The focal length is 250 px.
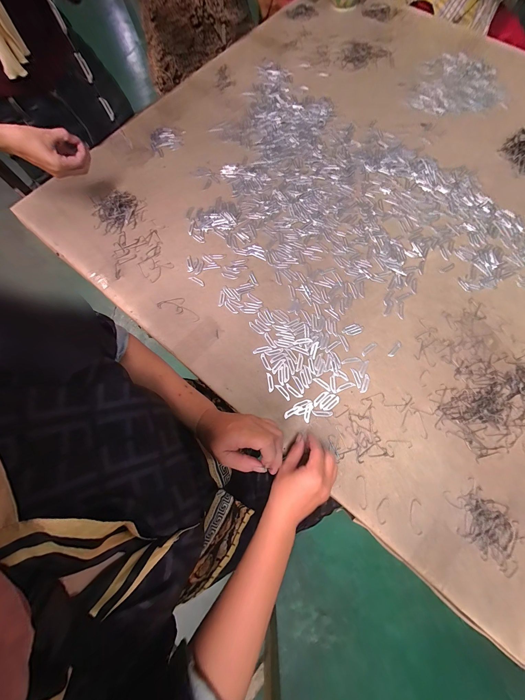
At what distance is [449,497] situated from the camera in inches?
15.72

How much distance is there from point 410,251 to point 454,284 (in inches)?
4.28

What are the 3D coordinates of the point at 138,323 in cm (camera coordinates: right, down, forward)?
(-24.2, -5.3, 49.7)

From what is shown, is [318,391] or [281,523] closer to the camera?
[281,523]

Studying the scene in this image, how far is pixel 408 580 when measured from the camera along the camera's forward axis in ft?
3.307

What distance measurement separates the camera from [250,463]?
1.065 feet

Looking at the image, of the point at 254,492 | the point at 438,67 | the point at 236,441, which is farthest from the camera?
the point at 438,67

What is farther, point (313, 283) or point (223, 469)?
point (313, 283)

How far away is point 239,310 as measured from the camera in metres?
0.498

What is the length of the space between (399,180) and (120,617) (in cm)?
83.4

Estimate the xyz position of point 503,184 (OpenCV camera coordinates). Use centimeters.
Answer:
(55.1, -37.9, 58.2)

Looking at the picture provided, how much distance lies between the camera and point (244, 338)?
47.9 centimetres

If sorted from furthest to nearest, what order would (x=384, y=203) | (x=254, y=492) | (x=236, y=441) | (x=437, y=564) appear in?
(x=384, y=203)
(x=254, y=492)
(x=437, y=564)
(x=236, y=441)

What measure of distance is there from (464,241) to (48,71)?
3.013ft

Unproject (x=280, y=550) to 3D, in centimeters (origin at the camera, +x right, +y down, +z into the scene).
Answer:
(2.2, 25.0, 31.7)

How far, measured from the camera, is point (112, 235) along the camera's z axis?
0.555 metres

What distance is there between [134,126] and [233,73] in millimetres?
322

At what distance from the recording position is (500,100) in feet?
2.186

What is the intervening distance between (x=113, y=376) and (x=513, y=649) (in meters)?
0.628

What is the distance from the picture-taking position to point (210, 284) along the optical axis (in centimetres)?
51.4

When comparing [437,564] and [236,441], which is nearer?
[236,441]

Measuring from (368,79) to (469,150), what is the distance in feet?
1.117

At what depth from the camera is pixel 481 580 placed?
1.211 ft
